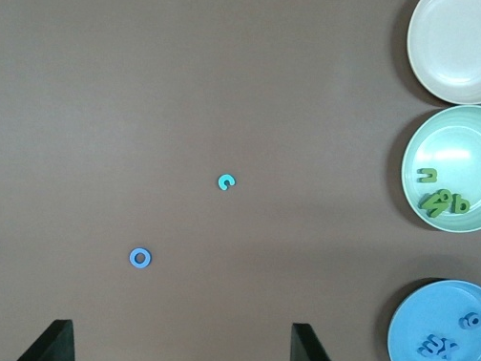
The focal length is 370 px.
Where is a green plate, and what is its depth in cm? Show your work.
Location: (456, 154)
Opposite edges: (455, 106), (455, 231)
Apparent size = 231 - 106 = 125 px
Physical size ≈ 19.5 cm
Distance = focal length × physical size / apparent size = 370 × 19.5 / 125 = 57.7 cm
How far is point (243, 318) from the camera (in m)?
0.61
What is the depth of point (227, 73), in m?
0.57
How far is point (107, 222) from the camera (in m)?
0.59
